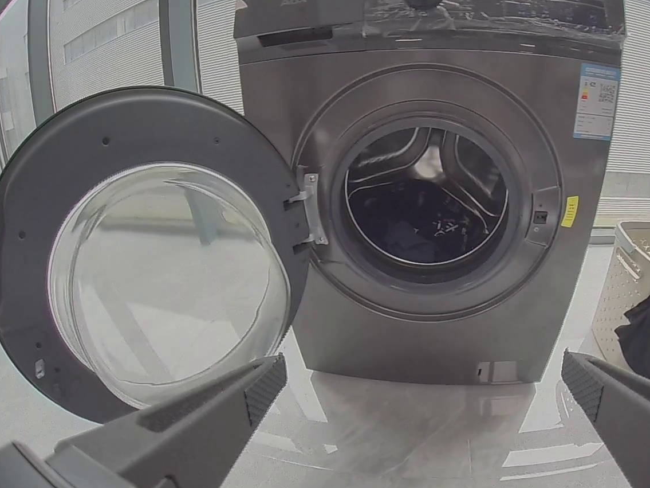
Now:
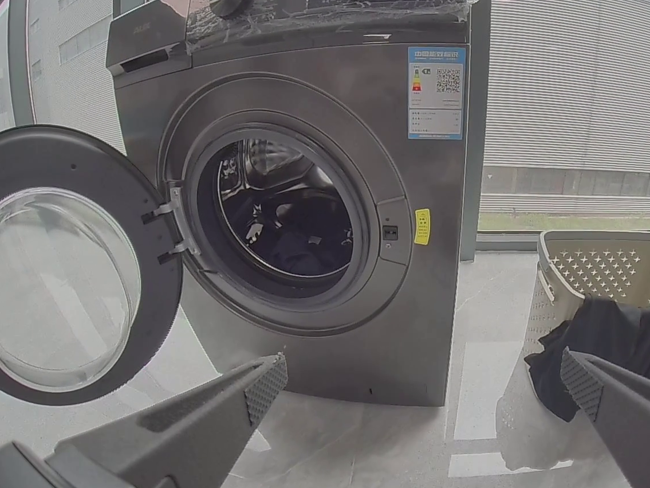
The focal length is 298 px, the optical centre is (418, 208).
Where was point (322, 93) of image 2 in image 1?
[504, 92]
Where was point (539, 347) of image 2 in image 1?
[624, 321]
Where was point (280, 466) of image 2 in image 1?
[397, 455]
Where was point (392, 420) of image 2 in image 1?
[494, 398]
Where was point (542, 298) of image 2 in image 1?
[621, 278]
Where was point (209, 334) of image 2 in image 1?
[312, 328]
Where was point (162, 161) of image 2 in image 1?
[301, 146]
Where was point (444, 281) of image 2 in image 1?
[575, 259]
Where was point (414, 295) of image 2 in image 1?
[548, 273]
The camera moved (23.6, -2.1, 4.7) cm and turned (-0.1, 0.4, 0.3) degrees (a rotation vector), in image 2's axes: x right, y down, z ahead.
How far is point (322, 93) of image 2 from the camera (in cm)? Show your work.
Same point in image 1: (504, 92)
Lens distortion: too large to triangulate
Depth by eye ≈ 34.7 cm
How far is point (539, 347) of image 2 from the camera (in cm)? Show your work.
Same point in image 1: (624, 321)
Lens distortion: too large to triangulate
Depth by eye ≈ 59.1 cm
